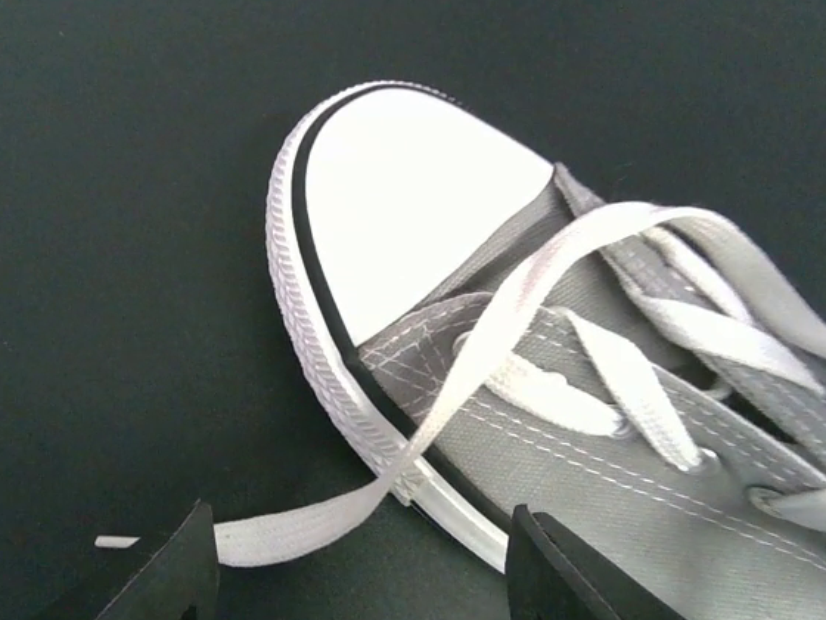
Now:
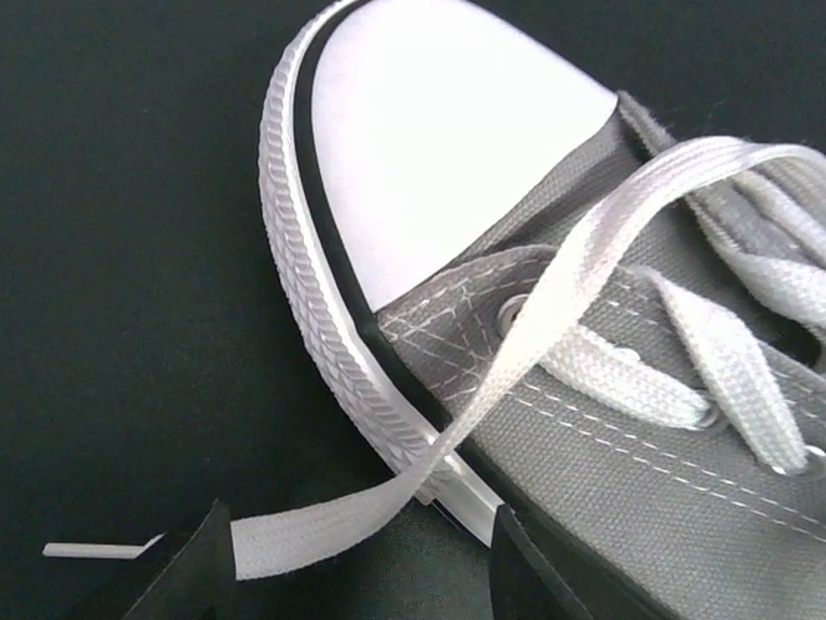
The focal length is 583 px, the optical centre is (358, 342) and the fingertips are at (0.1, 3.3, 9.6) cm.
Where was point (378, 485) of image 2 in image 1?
[363, 487]
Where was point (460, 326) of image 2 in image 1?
[424, 357]
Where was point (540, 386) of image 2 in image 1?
[490, 403]
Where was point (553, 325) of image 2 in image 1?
[490, 355]
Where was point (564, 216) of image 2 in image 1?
[505, 268]
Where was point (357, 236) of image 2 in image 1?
[341, 290]
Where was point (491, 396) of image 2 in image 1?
[446, 411]
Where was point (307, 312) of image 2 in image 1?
[304, 347]
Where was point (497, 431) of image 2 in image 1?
[456, 441]
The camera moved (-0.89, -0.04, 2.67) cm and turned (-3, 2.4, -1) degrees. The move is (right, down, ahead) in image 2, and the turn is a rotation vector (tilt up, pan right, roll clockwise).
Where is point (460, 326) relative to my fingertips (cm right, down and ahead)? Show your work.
Match in image 1: (424, 357)
Lens distortion: small
Without the rotation = (424, 357) rotated by (3, -2.4, 1) degrees = (399, 327)
Parallax in x = 399 - 460 = -61 px
Pixels from centre = 399 - 358 = 41 px
Depth = (focal length × move right - pixels from centre × move ahead) / parallax = (583 × (-0.89) - 41 × 2.67) / (-61) = (-518.87 - 109.47) / (-61) = -628.34 / (-61) = 10.3 cm
Right of the camera = (x - centre x) × depth / focal length = (460 - 358) × 10.3 / 583 = 1.8 cm
Down from the camera = (y - centre y) × depth / focal length = (326 - 342) × 10.3 / 583 = -0.3 cm
From the fingertips = (right, down, depth) - fingertips = (1.8, -0.3, 10.3) - (0.1, 3.3, 9.6) = (1.7, -3.6, 0.7) cm
Between the fingers? no
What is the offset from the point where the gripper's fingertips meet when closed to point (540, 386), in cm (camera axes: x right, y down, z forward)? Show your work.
Match in image 1: (490, 403)
Lens distortion: small
Without the rotation = (490, 403) rotated by (3, -2.4, 1) degrees = (463, 374)
Parallax in x = 463 - 540 = -77 px
Pixels from centre = 463 - 358 = 105 px
Depth = (focal length × move right - pixels from centre × move ahead) / parallax = (583 × (-0.89) - 105 × 2.67) / (-77) = (-518.87 - 280.35) / (-77) = -799.22 / (-77) = 10.4 cm
Right of the camera = (x - centre x) × depth / focal length = (540 - 358) × 10.4 / 583 = 3.2 cm
Down from the camera = (y - centre y) × depth / focal length = (386 - 342) × 10.4 / 583 = 0.8 cm
From the fingertips = (right, down, depth) - fingertips = (3.2, 0.8, 10.4) - (0.1, 3.3, 9.6) = (3.1, -2.5, 0.8) cm
Between the fingers? no
